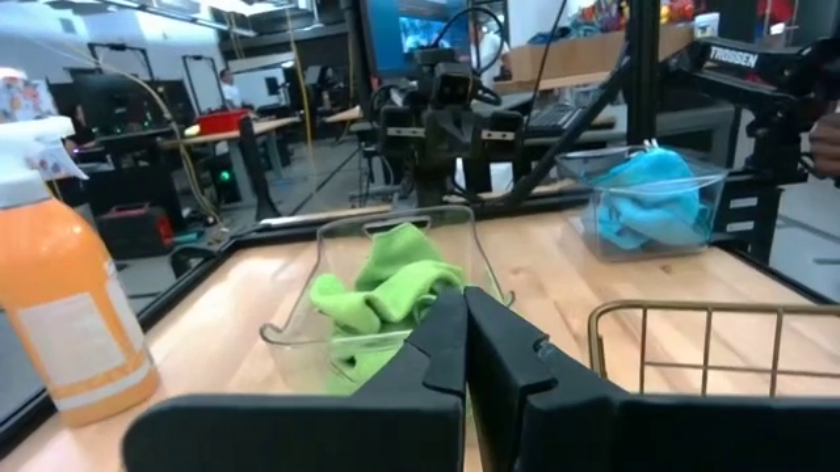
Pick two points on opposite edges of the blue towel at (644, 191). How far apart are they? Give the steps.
Physical span ≈ 11.3 cm
Opposite edges: (641, 153), (648, 241)
Apparent span = √((648 - 641)² + (241 - 153)²) = 88 px
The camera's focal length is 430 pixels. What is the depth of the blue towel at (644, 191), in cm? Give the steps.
Distance from the camera = focal length · physical span / apparent span = 430 · 11.3 / 88 = 55.2 cm
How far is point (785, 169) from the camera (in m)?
0.72
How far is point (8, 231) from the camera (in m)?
0.33
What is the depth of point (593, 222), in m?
0.56
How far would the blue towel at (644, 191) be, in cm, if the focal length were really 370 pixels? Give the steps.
Distance from the camera = focal length · physical span / apparent span = 370 · 11.3 / 88 = 47.5 cm
